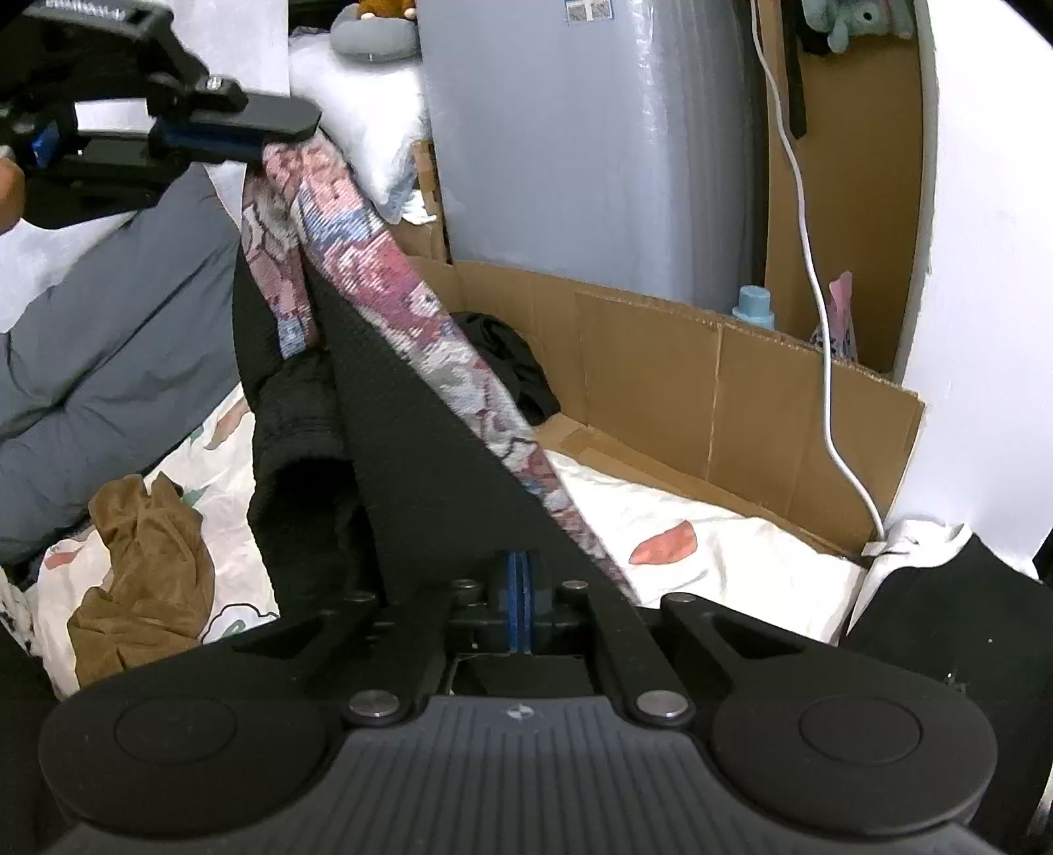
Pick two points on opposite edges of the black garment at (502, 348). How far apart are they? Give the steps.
Real size: about 20.2 cm
Edges: (476, 312), (551, 415)
Apparent size = sqrt((551 - 476)^2 + (415 - 312)^2) = 127 px
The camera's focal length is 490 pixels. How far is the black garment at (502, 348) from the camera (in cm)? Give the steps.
Distance from the camera = focal length * real size / apparent size = 490 * 20.2 / 127 = 77.9 cm
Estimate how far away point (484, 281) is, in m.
0.764
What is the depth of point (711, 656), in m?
0.066
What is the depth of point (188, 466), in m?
0.728
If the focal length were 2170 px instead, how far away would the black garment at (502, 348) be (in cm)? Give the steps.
Distance from the camera = focal length * real size / apparent size = 2170 * 20.2 / 127 = 345.1 cm
